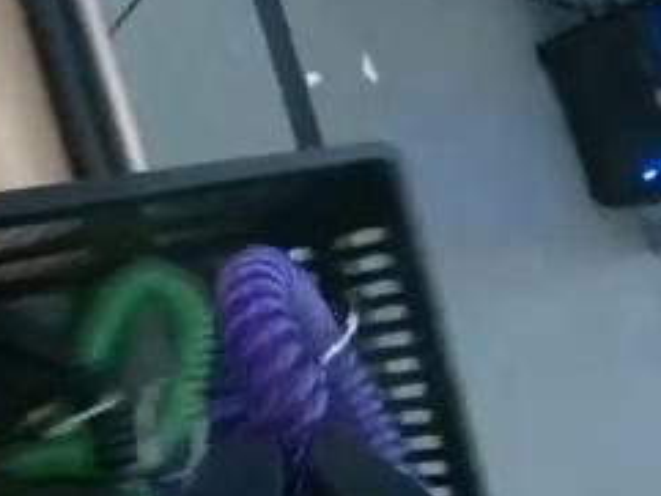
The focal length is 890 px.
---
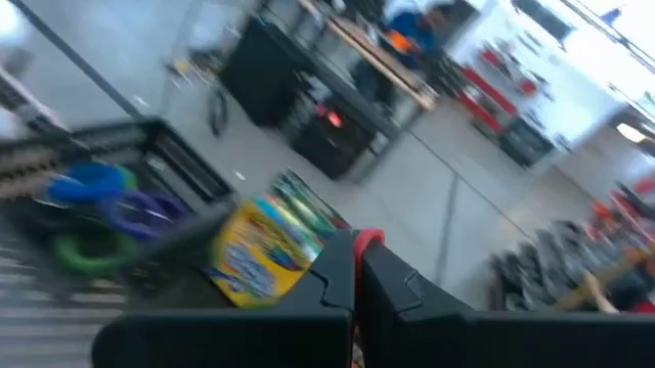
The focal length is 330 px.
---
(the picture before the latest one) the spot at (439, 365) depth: 23 cm
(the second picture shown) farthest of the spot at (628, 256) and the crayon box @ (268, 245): the spot at (628, 256)
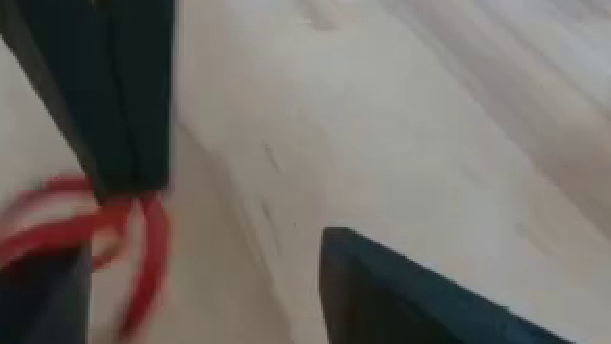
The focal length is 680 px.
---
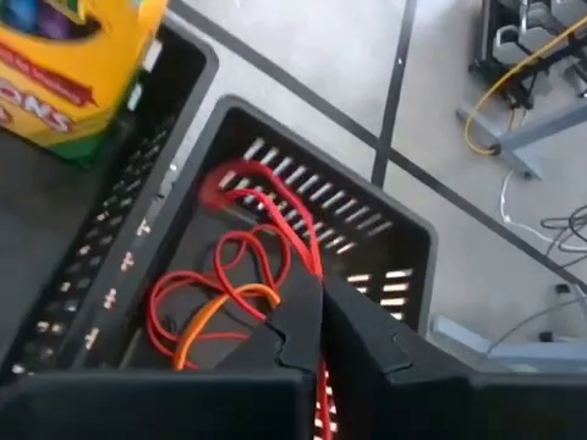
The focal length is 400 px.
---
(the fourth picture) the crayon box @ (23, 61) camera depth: 11 cm
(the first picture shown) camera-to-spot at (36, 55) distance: 38 cm
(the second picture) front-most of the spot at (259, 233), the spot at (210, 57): the spot at (259, 233)
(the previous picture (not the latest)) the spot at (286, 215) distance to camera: 20 cm
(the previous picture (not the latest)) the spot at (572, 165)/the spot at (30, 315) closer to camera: the spot at (30, 315)
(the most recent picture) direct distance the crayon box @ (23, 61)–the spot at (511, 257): 226 cm
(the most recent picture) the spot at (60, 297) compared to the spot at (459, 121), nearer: the spot at (60, 297)
